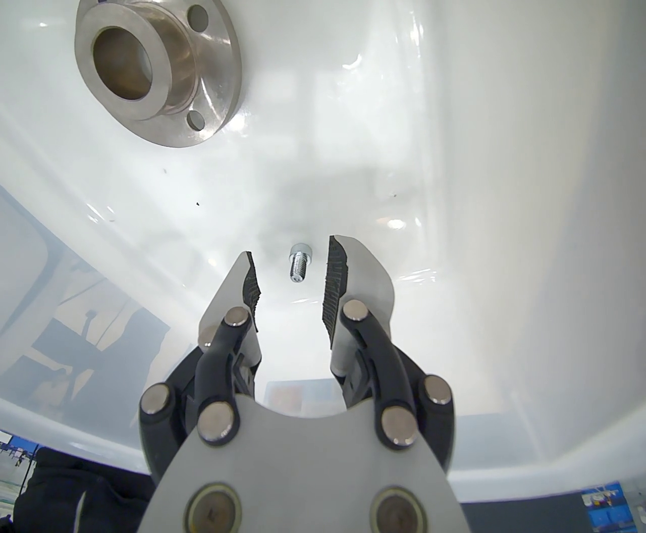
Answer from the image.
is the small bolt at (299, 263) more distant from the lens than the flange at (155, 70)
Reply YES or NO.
YES
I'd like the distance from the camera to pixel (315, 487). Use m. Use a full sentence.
Pixel (315, 487) lies at roughly 0.048 metres from the camera.
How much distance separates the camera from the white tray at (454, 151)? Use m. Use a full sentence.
Relative to the camera, the white tray at (454, 151) sits at a depth of 0.094 metres.
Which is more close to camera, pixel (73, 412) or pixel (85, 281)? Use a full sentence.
The nearer to the camera, of pixel (73, 412) and pixel (85, 281), is pixel (73, 412).
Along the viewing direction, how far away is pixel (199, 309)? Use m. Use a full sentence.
The range from the camera to pixel (199, 309) is 0.192 metres.
